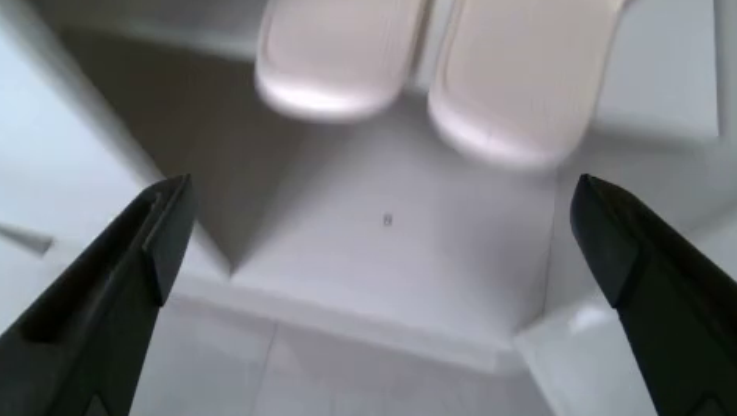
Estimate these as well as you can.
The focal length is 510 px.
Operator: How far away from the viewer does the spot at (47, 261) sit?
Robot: 52.6cm.
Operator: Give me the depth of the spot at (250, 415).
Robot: 46.6cm.
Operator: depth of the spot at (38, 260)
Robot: 52.3cm.
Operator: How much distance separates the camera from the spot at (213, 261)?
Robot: 41.5cm.
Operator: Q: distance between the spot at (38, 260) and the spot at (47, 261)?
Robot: 0.9cm.
